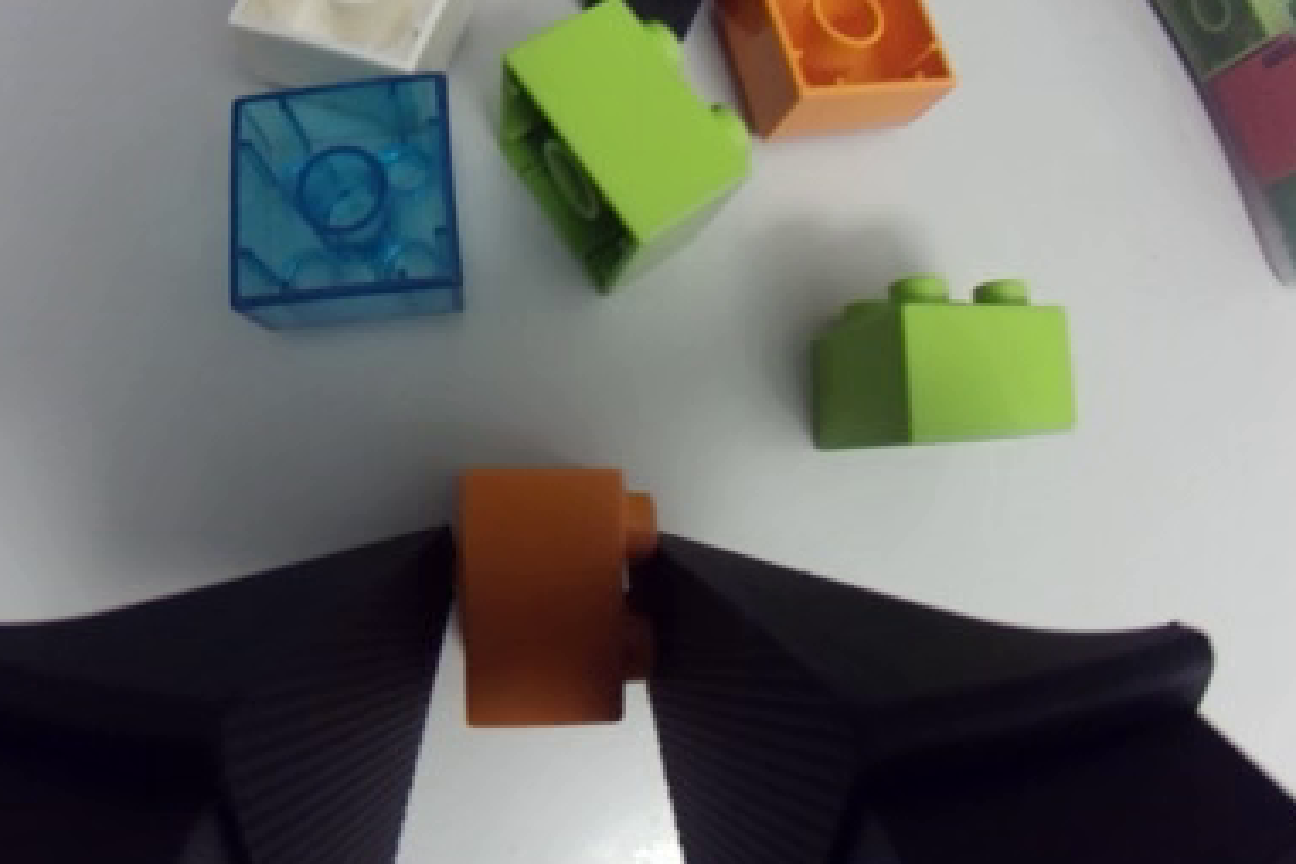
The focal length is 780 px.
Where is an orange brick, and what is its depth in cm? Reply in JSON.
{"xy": [545, 579], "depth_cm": 8.8}
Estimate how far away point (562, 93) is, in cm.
9.6
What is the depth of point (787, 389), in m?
0.124
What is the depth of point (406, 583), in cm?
8.2
